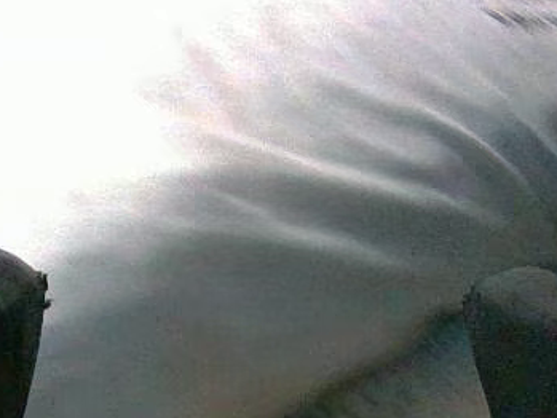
In this photo, of point (393, 75) and the pillow near (272, 201), the one closer to the camera is the pillow near (272, 201).
In this photo, of point (86, 27) and point (187, 193), the one closer to the camera is point (187, 193).
In this photo, of point (549, 21) and point (438, 72), the one closer to the camera is point (438, 72).
In this photo, of point (450, 128) and point (224, 299), the one closer to the camera is point (224, 299).
As the crow flies, point (438, 72) to the pillow near (272, 201) is fourteen centimetres.
